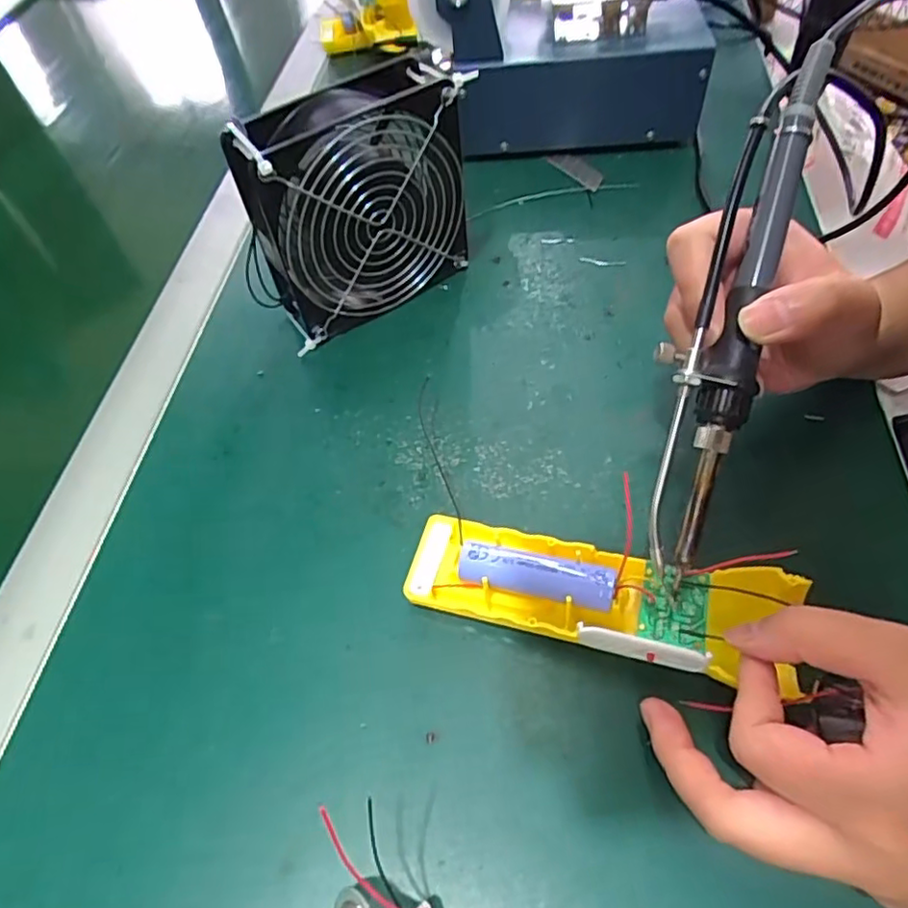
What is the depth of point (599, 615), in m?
0.253
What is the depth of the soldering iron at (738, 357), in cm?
23.5
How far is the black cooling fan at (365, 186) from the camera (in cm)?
36.4
